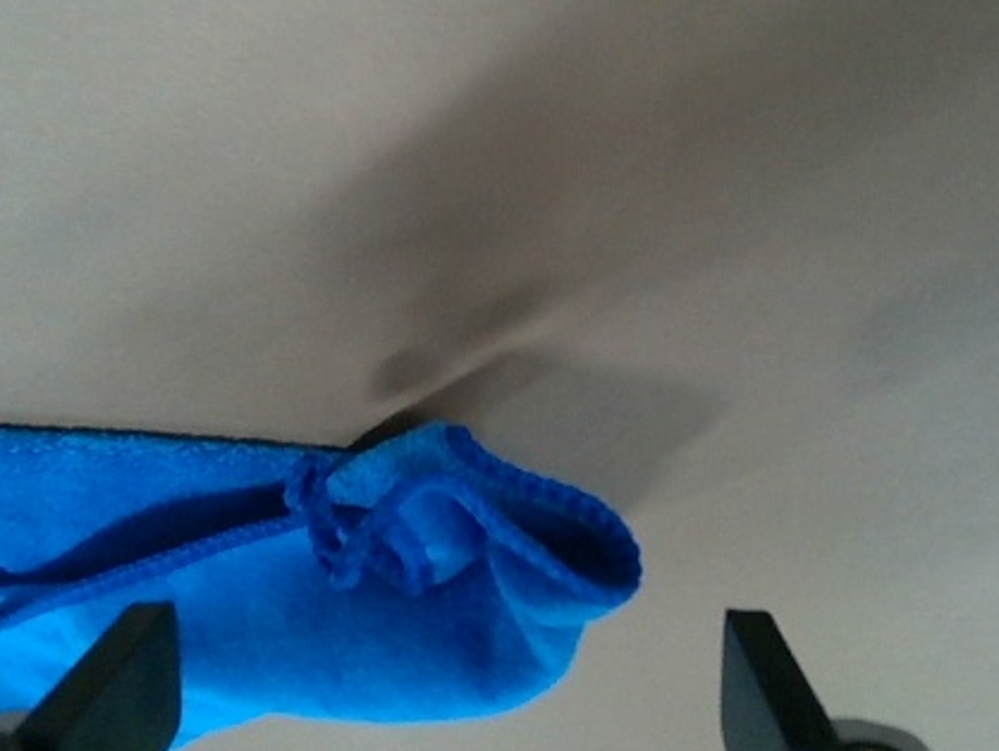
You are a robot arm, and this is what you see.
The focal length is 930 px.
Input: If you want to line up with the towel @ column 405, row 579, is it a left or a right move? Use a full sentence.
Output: With the gripper as reference, the towel @ column 405, row 579 sits to the left.
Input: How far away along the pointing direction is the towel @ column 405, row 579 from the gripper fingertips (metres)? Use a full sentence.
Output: Counting only the direction the gripper points, the towel @ column 405, row 579 is ahead of the jaw tips by 0.036m.
